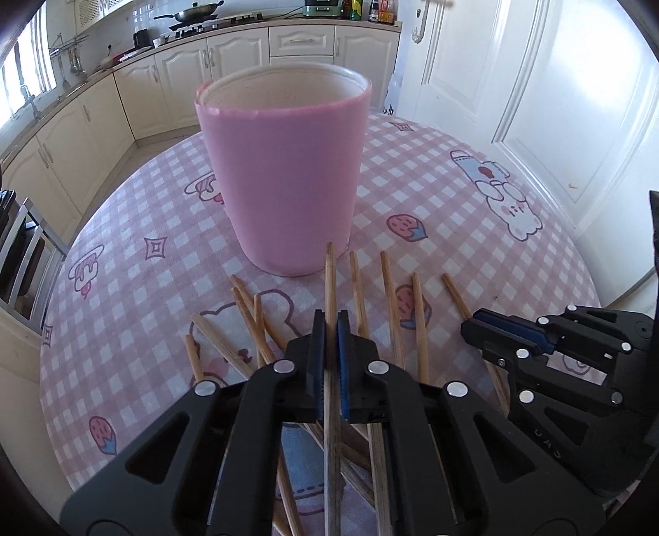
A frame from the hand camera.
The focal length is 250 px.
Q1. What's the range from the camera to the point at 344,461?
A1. 0.096 metres

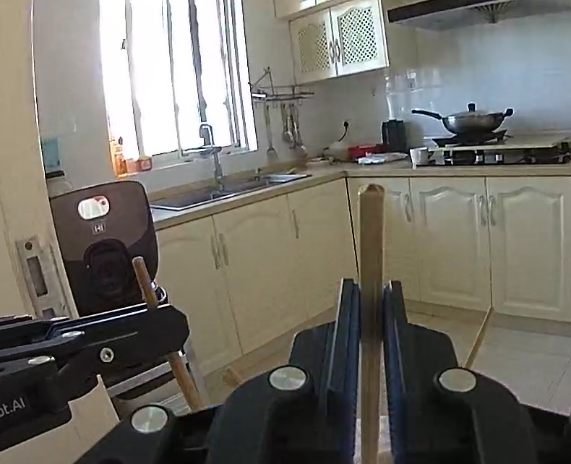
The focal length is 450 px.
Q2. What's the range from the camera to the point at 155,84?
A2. 2.321 metres

